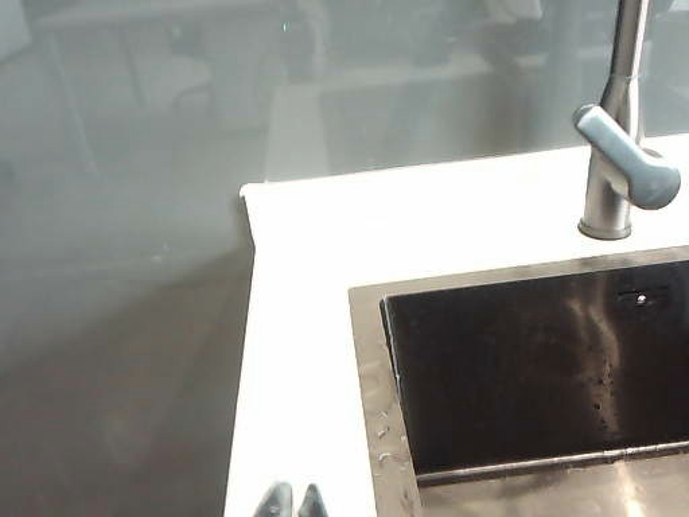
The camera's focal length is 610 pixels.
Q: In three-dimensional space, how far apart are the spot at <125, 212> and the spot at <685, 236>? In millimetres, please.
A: around 525 mm
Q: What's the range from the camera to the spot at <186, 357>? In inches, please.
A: around 27.5 in
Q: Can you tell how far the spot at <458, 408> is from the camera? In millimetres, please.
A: around 556 mm
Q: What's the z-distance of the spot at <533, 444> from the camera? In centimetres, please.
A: around 58.3 cm
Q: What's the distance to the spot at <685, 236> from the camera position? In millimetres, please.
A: around 541 mm
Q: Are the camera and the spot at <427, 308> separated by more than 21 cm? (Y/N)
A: Y
